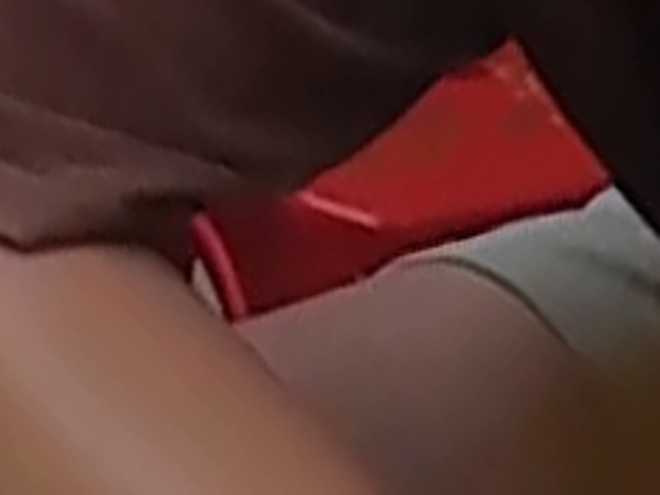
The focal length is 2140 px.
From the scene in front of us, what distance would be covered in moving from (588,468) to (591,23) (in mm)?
218

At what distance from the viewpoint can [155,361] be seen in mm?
414

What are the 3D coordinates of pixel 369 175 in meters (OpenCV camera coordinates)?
(0.019, -0.035, 1.056)

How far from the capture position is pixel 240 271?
1.116 metres

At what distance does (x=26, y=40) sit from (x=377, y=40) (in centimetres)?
7.5

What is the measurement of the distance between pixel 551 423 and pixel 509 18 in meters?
0.212

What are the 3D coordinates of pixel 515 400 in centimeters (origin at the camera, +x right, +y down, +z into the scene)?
(5.6, 4.7, 66.4)

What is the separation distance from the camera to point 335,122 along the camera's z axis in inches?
18.33

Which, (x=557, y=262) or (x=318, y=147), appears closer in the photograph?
(x=318, y=147)

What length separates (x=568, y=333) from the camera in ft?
2.235

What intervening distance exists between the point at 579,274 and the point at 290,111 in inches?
9.18

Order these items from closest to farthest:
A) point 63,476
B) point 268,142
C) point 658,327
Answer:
point 63,476, point 268,142, point 658,327

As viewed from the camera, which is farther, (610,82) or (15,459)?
(610,82)

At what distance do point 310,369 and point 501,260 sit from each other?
70mm

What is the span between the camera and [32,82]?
17.21 inches

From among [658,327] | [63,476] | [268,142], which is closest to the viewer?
[63,476]

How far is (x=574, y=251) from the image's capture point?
673mm

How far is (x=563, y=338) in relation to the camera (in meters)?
0.646

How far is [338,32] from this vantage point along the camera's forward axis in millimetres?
451

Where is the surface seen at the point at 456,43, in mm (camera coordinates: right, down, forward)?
(27, -44, 473)

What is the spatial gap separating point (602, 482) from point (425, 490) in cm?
6.1

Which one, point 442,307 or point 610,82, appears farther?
point 442,307

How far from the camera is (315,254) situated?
109.0cm
